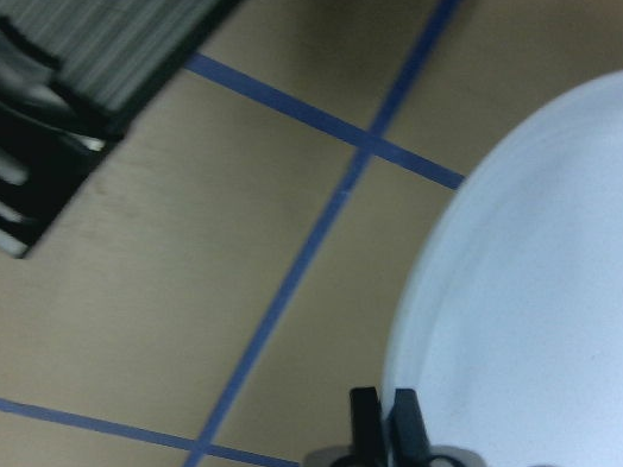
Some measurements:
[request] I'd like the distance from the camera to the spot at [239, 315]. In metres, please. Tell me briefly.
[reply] Maybe 0.337 metres.
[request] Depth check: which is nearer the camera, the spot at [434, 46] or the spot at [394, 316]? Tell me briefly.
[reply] The spot at [434, 46].
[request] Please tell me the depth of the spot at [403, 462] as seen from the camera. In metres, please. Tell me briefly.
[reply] I'd estimate 0.121 metres.
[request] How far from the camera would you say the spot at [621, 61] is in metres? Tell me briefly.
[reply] Its depth is about 0.294 metres.
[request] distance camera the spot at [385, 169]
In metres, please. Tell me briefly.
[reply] About 0.306 metres.
